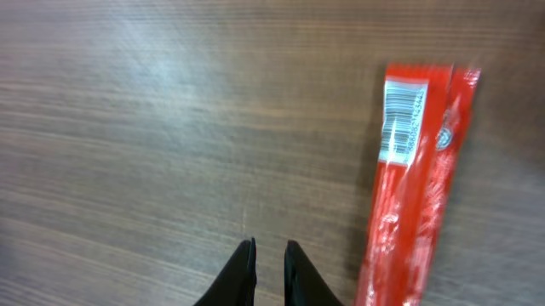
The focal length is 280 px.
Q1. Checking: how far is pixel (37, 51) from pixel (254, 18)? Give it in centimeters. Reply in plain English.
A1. The actual distance between pixel (37, 51) and pixel (254, 18) is close to 14.2 cm.

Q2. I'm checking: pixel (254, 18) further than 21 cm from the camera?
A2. no

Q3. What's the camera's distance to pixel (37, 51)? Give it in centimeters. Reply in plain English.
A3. The camera depth at pixel (37, 51) is 16.9 cm.

